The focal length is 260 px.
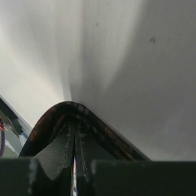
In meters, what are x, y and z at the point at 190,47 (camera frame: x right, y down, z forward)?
(0.023, -0.013, 0.066)

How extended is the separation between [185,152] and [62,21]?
71 mm

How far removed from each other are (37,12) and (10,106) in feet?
0.823

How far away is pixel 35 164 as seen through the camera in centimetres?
3.6

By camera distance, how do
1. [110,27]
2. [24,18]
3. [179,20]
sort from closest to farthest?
[179,20], [110,27], [24,18]

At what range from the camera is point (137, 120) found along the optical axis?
0.110m

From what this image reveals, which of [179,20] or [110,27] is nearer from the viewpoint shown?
[179,20]

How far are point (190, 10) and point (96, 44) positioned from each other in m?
0.044

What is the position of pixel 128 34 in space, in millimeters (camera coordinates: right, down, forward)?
(9, -20, 81)

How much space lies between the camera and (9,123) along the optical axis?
0.368 meters

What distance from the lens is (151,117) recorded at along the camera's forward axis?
101 millimetres

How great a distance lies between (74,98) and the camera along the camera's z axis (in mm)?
148

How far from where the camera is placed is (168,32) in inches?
2.67

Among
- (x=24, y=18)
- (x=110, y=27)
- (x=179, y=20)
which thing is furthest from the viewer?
(x=24, y=18)

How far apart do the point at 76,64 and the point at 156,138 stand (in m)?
0.049

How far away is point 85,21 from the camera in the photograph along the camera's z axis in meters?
0.094

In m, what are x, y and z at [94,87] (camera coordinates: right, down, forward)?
(-0.002, -0.005, 0.121)

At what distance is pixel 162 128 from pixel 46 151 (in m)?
0.045

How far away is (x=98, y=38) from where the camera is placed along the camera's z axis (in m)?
0.095

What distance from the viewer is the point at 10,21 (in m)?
0.148

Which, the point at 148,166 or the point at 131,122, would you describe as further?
the point at 131,122

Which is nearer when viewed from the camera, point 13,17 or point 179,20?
point 179,20

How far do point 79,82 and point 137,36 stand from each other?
0.057 m
